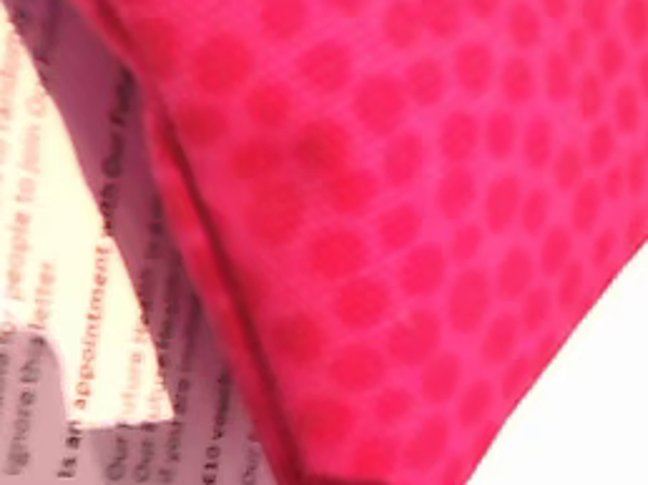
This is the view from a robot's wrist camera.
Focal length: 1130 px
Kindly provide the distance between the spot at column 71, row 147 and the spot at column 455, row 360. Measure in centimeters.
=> 5.3cm.
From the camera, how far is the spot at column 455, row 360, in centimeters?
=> 13.5cm.
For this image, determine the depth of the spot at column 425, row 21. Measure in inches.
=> 5.1in.
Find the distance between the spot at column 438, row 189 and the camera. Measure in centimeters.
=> 13.1cm.
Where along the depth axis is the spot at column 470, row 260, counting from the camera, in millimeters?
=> 136mm.
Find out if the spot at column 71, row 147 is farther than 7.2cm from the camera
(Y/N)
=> Y.
